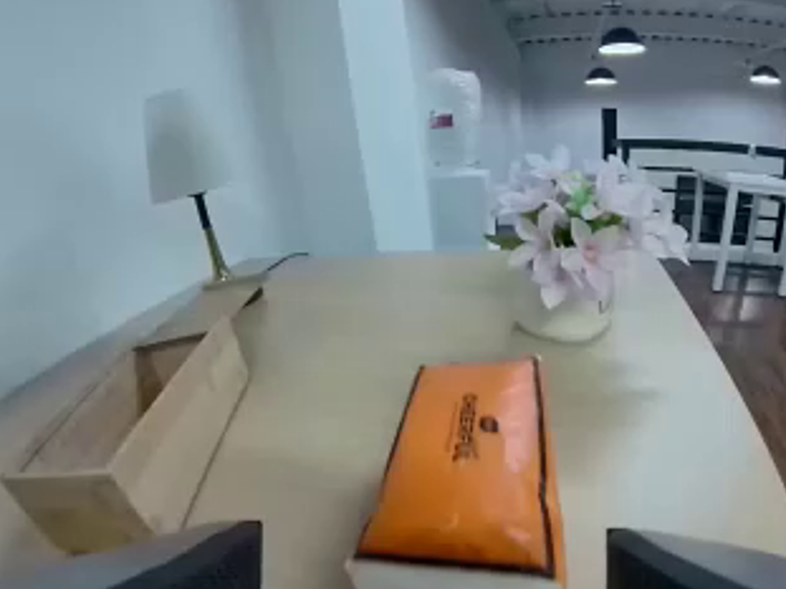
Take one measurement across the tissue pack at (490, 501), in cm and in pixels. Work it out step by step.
Real span ≈ 7.7 cm
Edges: (378, 493), (557, 507)
Span in pixels = √((557 - 378)² + (507 - 493)²) = 180 px
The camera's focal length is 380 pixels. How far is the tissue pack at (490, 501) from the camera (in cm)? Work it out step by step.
Distance = focal length × real span / span in pixels = 380 × 7.7 / 180 = 16.3 cm
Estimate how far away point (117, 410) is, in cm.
30.6
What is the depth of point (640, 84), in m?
3.802
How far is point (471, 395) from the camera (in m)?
0.215
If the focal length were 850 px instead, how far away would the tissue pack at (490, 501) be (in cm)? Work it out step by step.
Distance = focal length × real span / span in pixels = 850 × 7.7 / 180 = 36.4 cm
